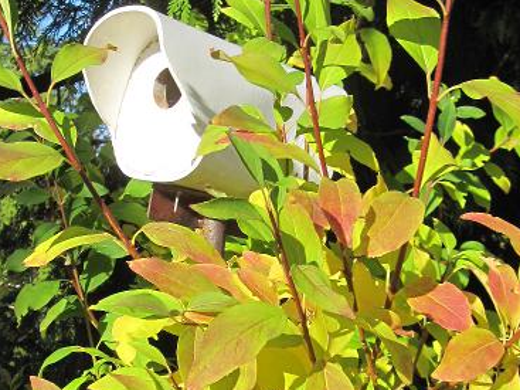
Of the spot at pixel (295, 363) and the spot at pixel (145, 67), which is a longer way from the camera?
spot at pixel (145, 67)
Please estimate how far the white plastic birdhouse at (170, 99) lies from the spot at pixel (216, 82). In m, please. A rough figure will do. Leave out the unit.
0.14
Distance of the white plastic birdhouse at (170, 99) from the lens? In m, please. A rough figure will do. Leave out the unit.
1.14
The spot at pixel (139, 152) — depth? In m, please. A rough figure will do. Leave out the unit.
1.11
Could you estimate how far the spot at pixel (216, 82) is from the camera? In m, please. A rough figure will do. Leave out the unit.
1.01
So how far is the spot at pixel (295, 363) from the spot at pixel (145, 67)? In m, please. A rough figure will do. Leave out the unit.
0.46
